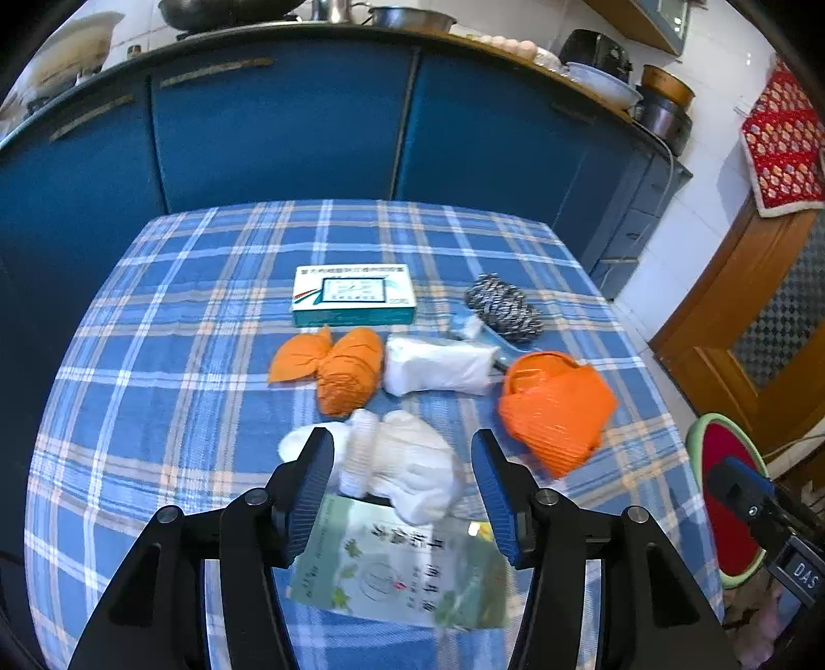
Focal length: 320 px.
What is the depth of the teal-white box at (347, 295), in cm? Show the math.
Physical size ≈ 9.1 cm
Opposite edges: (291, 297), (414, 293)
Apparent size = √((414 − 291)² + (297 − 293)²) = 123 px
Distance = focal length × physical size / apparent size = 320 × 9.1 / 123 = 23.7 cm
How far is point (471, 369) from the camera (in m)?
0.20
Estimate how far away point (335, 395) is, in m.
0.17
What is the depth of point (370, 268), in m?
0.25
